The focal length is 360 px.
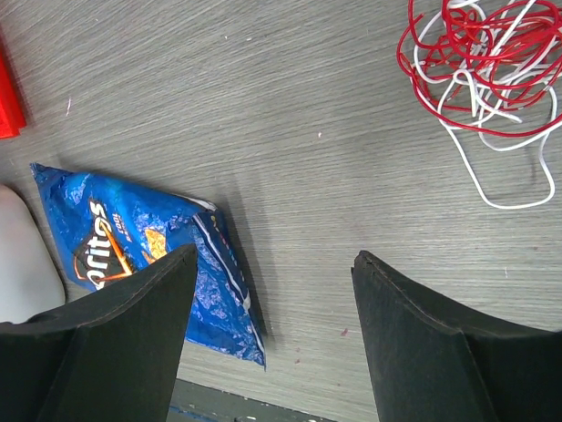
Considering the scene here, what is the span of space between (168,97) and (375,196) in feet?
0.682

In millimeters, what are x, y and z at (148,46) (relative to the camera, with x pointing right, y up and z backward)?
(-119, 148, -318)

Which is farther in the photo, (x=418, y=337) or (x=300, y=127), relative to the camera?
(x=300, y=127)

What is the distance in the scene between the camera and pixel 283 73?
0.267 m

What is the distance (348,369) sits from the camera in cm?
33.3

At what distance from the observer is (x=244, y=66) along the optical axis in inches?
11.02

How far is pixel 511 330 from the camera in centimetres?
6.7

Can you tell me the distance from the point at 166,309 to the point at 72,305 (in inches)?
1.20

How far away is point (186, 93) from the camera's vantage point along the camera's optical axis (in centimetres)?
31.6

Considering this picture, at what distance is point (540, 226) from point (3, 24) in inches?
22.24

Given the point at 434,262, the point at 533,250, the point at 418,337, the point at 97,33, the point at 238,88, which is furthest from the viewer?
the point at 97,33

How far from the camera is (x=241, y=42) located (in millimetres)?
274

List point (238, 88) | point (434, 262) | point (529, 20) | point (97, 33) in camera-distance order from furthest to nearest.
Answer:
point (97, 33)
point (238, 88)
point (434, 262)
point (529, 20)

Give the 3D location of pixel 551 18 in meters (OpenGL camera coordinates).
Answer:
(0.133, 0.095, -0.175)

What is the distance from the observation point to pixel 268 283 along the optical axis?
1.134ft

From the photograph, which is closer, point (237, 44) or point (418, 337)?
point (418, 337)

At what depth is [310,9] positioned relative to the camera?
242mm

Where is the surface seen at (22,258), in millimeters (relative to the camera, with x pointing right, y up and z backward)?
(-369, -67, -502)

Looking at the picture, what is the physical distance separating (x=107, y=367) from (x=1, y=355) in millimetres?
29

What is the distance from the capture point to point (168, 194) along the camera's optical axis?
35.6 cm

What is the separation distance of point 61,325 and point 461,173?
9.19 inches

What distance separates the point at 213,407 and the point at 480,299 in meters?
0.371

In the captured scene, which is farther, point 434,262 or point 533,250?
point 434,262
